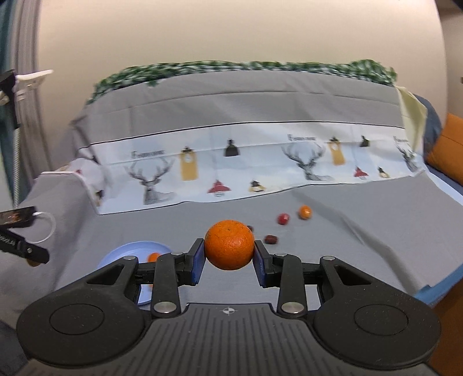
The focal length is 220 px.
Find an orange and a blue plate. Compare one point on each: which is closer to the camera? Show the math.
Orange: pixel (229, 242), depth ≈ 12.5 cm
Blue plate: pixel (142, 250), depth ≈ 49.9 cm
Comparison: 12.5 < 49.9
Answer: orange
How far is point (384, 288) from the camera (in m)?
0.06
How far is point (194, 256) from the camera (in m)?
0.11
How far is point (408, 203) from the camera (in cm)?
59.3
